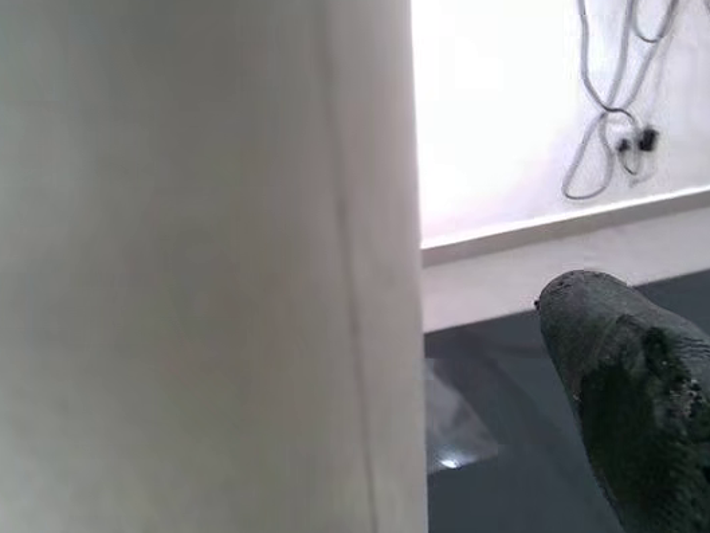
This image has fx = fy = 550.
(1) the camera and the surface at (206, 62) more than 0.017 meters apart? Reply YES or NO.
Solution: YES
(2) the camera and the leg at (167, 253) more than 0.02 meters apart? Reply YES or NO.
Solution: YES
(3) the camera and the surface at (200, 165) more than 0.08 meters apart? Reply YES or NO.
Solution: NO
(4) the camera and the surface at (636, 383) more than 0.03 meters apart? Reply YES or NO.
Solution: YES
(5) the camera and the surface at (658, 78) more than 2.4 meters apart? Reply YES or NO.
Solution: NO
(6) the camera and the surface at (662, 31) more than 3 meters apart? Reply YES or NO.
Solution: NO
